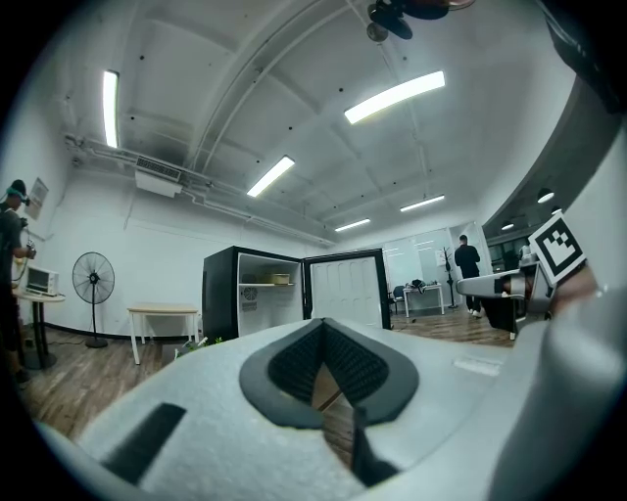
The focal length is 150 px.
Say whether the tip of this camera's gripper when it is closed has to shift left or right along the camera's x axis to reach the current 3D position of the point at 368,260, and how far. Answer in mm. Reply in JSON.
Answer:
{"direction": "right", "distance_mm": 249}

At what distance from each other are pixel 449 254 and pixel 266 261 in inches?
197.48

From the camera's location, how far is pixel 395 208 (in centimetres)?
475.0

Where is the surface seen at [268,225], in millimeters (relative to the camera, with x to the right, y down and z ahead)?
(-1279, -623, 3866)

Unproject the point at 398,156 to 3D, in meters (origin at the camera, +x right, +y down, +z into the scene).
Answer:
(1.878, -2.127, 2.813)

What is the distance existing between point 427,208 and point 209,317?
568.3cm

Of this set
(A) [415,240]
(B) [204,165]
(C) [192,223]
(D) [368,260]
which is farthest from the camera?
(A) [415,240]

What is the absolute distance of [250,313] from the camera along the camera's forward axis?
0.707 metres

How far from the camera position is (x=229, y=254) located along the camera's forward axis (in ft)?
1.651

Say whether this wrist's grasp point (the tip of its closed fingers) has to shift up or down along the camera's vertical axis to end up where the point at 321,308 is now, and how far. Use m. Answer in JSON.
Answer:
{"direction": "down", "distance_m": 0.254}

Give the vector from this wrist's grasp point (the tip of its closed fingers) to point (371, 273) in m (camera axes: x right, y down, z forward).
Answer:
(0.259, 0.068, 0.572)

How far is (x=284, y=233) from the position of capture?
4643 millimetres

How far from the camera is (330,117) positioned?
1996 millimetres

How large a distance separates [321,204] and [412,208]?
309.7 centimetres

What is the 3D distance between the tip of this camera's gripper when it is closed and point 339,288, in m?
0.639

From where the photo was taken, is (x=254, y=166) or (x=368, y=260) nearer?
(x=368, y=260)

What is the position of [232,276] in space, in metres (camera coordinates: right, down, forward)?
(-0.294, 0.099, 0.475)

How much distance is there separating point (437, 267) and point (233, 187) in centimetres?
558.1

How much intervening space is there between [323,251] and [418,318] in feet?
13.422

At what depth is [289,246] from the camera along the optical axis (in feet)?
15.460

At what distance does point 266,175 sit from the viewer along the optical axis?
2160mm

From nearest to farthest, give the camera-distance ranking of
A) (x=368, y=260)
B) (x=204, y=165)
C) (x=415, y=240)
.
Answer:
(x=368, y=260), (x=204, y=165), (x=415, y=240)

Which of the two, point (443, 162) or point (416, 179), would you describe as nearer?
point (443, 162)

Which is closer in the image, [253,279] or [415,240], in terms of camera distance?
[253,279]

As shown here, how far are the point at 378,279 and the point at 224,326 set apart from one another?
2.231 ft

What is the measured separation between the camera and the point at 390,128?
2.155m

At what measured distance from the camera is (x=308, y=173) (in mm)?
3354
